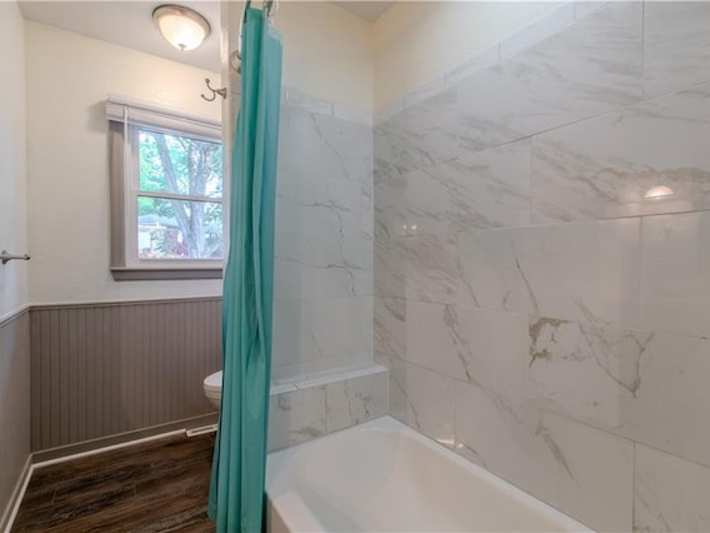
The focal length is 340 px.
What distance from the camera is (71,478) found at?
6.00 ft

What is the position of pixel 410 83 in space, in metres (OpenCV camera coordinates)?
(0.25, -0.84, 1.55)

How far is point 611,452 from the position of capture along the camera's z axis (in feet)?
3.08

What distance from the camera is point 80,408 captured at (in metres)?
2.04

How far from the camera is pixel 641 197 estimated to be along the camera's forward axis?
0.88 m

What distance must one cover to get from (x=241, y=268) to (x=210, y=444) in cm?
167

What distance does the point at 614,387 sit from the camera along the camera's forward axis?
0.93 m

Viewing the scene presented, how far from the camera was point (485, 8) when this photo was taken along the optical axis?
1252 millimetres

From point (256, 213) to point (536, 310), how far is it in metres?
0.97

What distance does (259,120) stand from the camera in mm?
1167

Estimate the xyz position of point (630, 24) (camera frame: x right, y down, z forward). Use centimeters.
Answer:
(71, -62, 90)

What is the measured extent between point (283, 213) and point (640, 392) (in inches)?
52.3

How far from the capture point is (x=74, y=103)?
2.03 metres

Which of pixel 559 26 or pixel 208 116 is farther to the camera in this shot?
pixel 208 116

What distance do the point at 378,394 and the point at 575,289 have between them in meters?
1.02

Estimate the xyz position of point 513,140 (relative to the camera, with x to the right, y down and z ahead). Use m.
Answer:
(0.53, -0.42, 1.16)

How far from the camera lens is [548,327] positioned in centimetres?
107

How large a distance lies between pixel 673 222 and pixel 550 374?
524 millimetres

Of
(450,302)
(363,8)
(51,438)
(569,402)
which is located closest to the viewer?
(569,402)

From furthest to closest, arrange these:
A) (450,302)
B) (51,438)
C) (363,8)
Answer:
(51,438)
(363,8)
(450,302)

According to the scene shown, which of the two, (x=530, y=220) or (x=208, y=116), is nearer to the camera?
(x=530, y=220)

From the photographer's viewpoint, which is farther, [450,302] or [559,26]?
[450,302]

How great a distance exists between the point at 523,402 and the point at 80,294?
2480 millimetres
